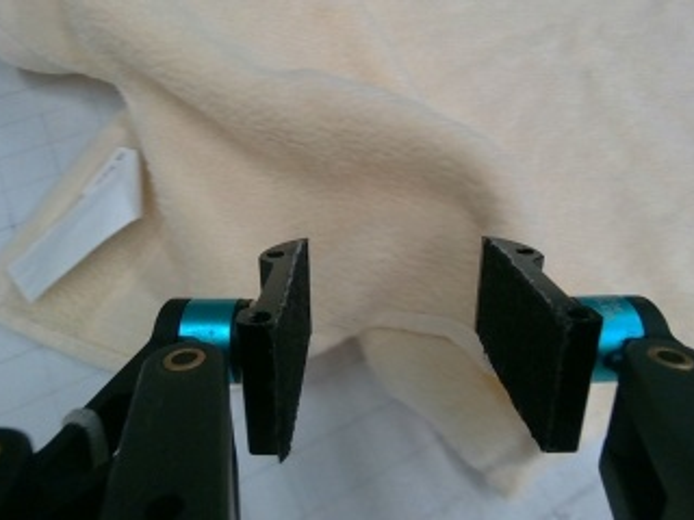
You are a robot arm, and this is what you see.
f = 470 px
**Question:** If you stretched a string from the spot at (341, 304) straight to the spot at (185, 167), how long would it be?
**Answer:** about 7.9 centimeters

**Question:** Tell me the depth offset from the spot at (590, 345) to the spot at (625, 40).
**Answer:** about 20.8 centimeters

**Question:** Has the spot at (625, 458) got more than 10 centimeters of space between it and the camera? True or false?
**Answer:** false

**Question:** Between the spot at (510, 343) and the spot at (341, 304), which is at greater depth?
**Answer:** the spot at (341, 304)

